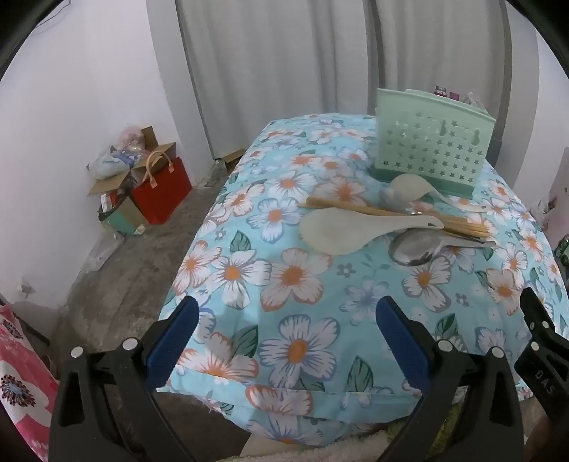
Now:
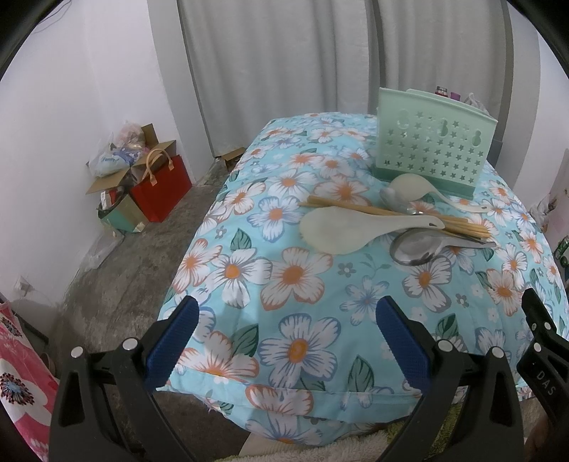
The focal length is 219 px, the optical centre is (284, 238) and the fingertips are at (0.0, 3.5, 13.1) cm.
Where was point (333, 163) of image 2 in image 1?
[332, 164]
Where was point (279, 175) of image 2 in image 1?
[278, 177]
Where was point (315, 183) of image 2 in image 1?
[314, 184]
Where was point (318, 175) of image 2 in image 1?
[317, 176]
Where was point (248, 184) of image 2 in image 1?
[247, 186]
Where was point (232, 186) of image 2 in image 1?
[231, 188]
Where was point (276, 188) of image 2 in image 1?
[275, 190]
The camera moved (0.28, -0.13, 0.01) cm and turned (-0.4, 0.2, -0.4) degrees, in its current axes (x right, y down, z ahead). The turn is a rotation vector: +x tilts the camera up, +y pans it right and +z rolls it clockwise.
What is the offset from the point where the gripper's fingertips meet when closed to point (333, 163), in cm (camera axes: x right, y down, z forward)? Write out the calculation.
In image 1: (332, 164)
Lens distortion: small
Corrected for the turn = (332, 164) rotated by (0.4, -0.2, 0.4) degrees = (332, 163)
Parallax in x = 332 − 333 = -1 px, too small to triangulate
Depth by eye ≈ 28.8 cm
Right of the camera ≈ 6.8 cm
Down from the camera ≈ -10.5 cm
Offset = (right, down, depth) − fingertips = (6.8, -10.5, 28.8) − (0.0, 3.5, 13.1) = (6.8, -14.0, 15.7) cm
Would the fingertips close on that exact spot? no
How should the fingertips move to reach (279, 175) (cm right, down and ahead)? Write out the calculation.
In image 1: (278, 177)
Lens distortion: small
Corrected for the turn = (278, 177) rotated by (0.4, -0.2, 0.4) degrees = (278, 175)
Parallax in x = 278 − 279 = -1 px, too small to triangulate
Depth by eye ≈ 28.5 cm
Right of the camera ≈ -0.7 cm
Down from the camera ≈ -8.4 cm
Offset = (right, down, depth) − fingertips = (-0.7, -8.4, 28.5) − (0.0, 3.5, 13.1) = (-0.7, -11.9, 15.4) cm
Would the fingertips close on that exact spot? no
